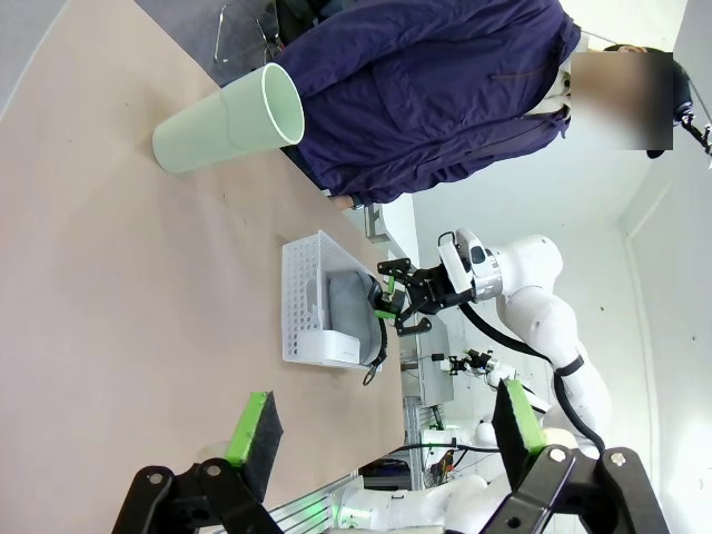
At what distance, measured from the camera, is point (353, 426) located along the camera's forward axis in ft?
2.71

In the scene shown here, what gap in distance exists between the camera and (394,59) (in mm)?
641

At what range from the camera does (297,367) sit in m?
0.65

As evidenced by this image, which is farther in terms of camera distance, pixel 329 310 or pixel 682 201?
pixel 682 201

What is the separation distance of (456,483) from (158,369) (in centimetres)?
84.3

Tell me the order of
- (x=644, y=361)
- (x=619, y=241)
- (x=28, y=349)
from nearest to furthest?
1. (x=28, y=349)
2. (x=644, y=361)
3. (x=619, y=241)

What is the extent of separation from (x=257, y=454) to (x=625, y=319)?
3.75m

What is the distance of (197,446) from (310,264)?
32.7cm

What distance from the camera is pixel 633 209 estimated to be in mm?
3036

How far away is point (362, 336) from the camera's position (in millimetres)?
766

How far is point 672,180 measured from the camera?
2.29m

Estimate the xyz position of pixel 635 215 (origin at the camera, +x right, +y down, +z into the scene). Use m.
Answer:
(2.433, -0.643, 2.999)

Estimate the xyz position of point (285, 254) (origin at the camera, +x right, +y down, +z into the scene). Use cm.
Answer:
(-13.0, -5.4, 65.3)

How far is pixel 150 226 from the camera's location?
0.39 meters

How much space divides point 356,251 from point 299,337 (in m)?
0.45

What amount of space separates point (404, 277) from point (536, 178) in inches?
107.86

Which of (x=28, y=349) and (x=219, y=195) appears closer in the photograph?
(x=28, y=349)

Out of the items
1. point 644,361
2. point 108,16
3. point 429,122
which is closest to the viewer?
point 108,16

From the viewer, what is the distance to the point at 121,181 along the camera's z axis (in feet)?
1.15

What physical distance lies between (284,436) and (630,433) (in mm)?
3349

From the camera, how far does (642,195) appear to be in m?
2.81

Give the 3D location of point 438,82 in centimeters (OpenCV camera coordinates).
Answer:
(13.3, -36.5, 64.8)
